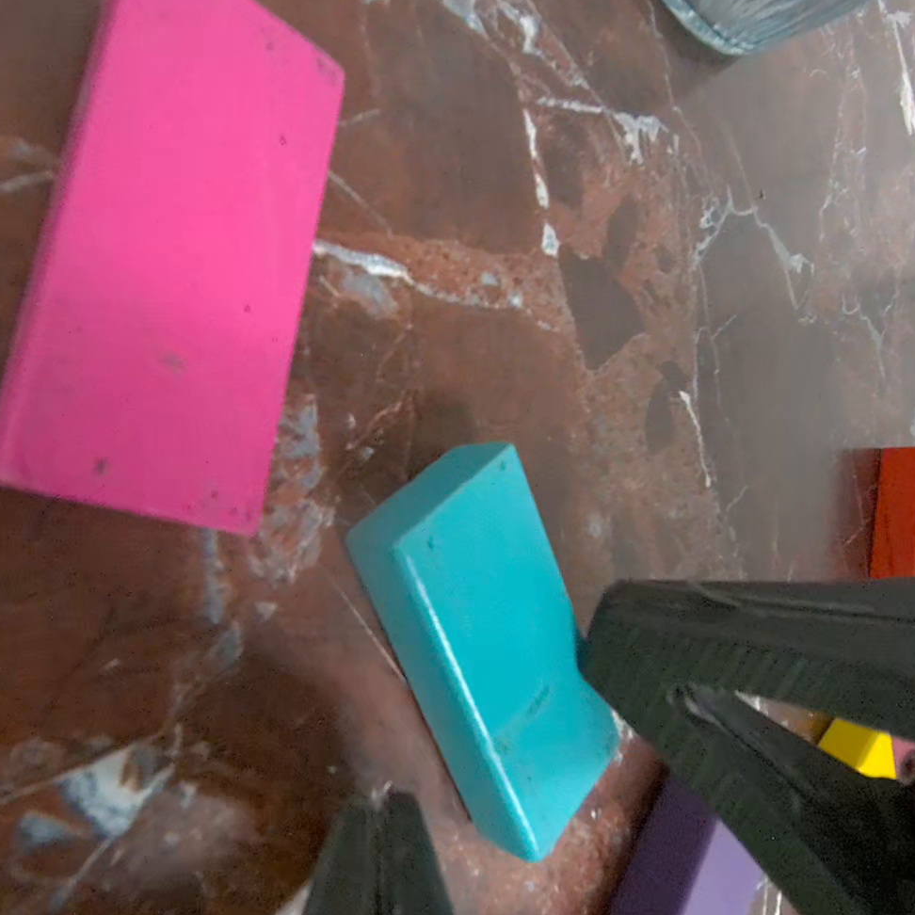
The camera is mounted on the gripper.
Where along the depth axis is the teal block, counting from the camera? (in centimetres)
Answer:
about 9.6 cm
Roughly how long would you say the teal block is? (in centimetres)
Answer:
about 6.2 cm
